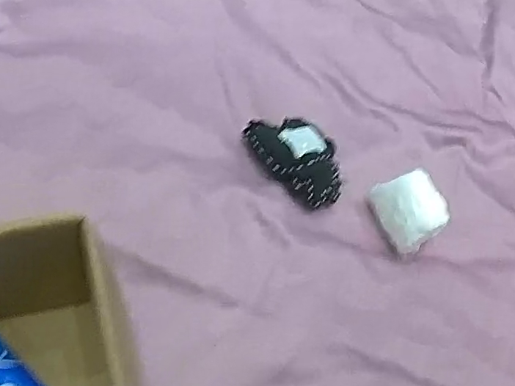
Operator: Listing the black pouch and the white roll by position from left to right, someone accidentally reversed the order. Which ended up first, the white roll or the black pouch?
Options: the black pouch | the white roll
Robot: the white roll
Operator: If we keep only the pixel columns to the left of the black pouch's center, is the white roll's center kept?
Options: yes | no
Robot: no
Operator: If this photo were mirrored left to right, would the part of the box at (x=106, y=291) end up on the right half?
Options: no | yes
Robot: yes
